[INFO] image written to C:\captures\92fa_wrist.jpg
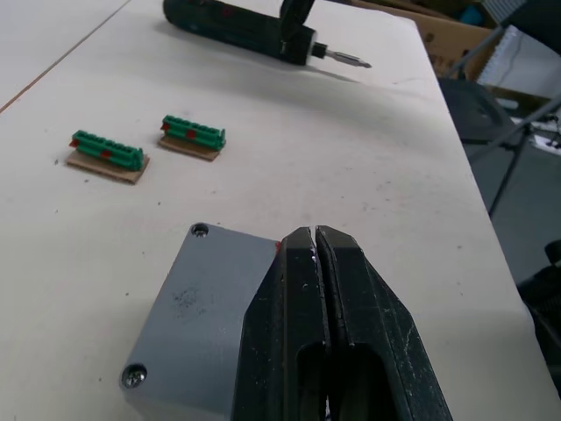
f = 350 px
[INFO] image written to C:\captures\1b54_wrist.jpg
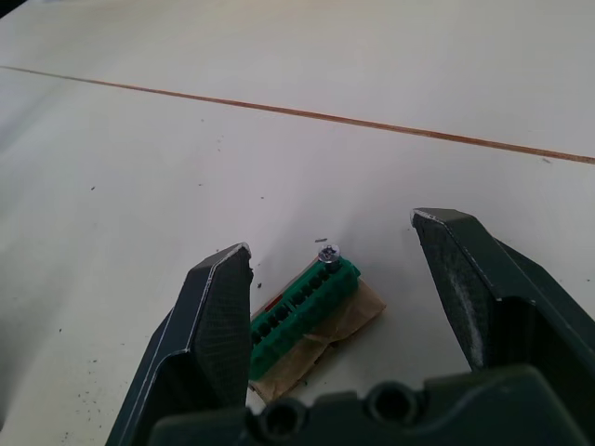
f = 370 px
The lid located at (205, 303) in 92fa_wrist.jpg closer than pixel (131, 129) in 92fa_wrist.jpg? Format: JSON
{"value": true}
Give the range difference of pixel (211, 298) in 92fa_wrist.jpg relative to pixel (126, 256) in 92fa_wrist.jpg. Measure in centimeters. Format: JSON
{"value_cm": -6.6}
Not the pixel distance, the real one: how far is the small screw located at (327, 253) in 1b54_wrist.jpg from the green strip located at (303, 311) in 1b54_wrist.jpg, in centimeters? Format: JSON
{"value_cm": 1.8}
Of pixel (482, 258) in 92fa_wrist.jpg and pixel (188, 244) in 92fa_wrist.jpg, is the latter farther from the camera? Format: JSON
{"value": false}
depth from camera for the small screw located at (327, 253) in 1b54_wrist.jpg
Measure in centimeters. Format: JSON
{"value_cm": 10.7}
